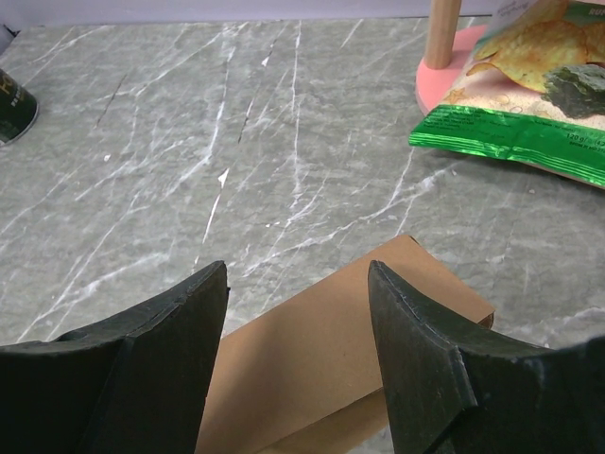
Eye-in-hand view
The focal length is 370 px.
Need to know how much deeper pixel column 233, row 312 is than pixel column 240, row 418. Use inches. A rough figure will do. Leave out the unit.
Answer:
8
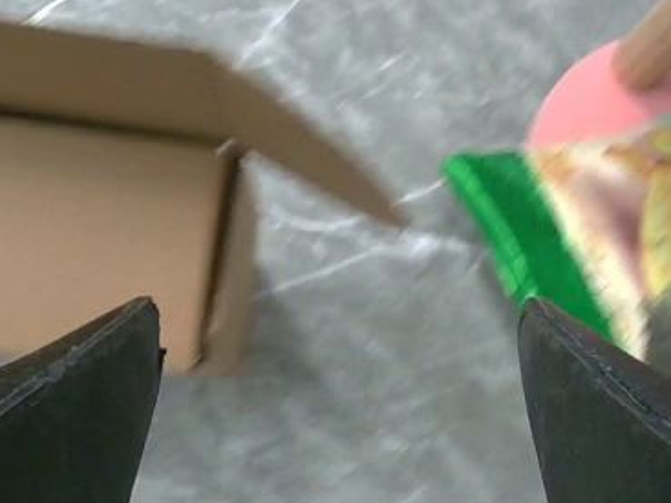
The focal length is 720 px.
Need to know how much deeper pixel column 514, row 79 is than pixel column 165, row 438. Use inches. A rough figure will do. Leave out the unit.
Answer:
2
